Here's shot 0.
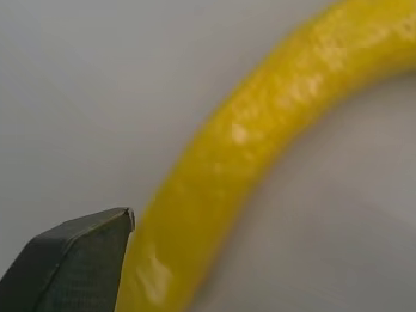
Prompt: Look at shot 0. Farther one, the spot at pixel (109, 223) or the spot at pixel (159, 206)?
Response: The more distant is the spot at pixel (159, 206).

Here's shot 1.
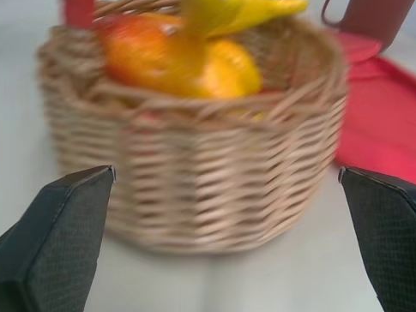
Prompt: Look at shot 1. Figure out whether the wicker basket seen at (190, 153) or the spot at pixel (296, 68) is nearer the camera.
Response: Looks like the wicker basket seen at (190, 153).

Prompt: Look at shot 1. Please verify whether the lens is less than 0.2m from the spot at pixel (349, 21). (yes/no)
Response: No

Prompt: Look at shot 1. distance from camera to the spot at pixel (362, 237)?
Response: 0.089m, roughly.

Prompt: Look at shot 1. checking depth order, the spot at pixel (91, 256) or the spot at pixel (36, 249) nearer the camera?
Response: That's the spot at pixel (36, 249).

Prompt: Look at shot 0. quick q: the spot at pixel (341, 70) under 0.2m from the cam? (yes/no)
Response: Yes

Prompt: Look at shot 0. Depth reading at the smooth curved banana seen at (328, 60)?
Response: Around 0.112m.

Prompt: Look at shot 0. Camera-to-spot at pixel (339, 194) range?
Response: That's 0.127m.

